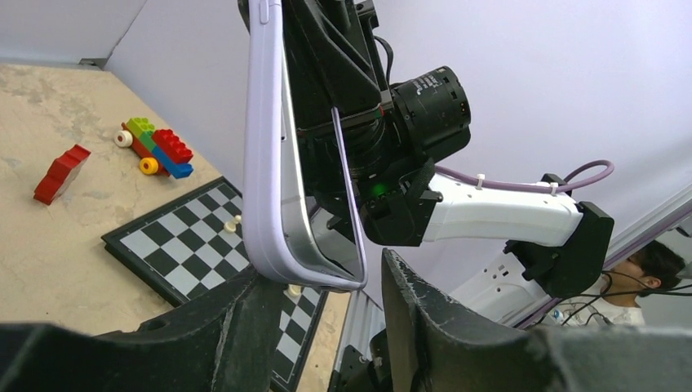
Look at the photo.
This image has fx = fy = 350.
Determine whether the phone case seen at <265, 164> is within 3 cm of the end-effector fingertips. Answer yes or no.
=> No
